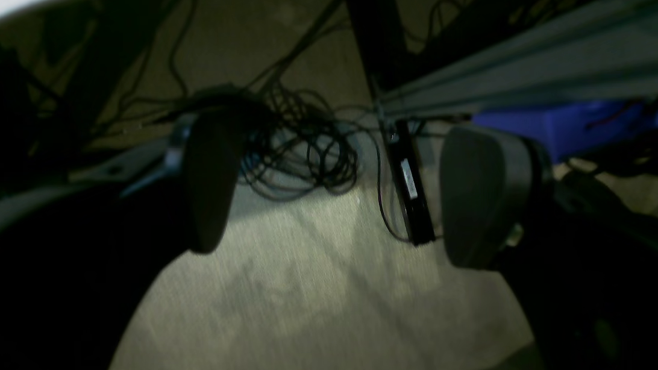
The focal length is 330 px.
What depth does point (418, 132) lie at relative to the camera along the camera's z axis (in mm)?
918

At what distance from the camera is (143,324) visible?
101.0cm

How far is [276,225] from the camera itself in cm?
96.3

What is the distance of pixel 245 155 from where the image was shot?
3.021ft

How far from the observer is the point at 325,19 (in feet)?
2.819

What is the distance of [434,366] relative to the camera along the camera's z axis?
1097 mm

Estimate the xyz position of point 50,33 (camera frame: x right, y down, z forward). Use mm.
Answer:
(-700, -384, 866)

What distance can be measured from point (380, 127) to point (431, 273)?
486mm

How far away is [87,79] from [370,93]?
737mm

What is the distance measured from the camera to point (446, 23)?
848 mm

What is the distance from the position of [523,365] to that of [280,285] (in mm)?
914

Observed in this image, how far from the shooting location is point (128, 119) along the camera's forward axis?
90.1cm

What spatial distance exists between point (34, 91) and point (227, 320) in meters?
0.797

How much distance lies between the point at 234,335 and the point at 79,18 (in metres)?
0.953

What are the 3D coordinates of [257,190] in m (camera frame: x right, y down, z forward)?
(-0.197, 0.015, 0.941)

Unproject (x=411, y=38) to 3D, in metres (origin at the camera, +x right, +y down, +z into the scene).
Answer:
(0.222, -0.396, 0.854)

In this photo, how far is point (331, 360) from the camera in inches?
41.81

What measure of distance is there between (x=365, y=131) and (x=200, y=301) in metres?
0.689
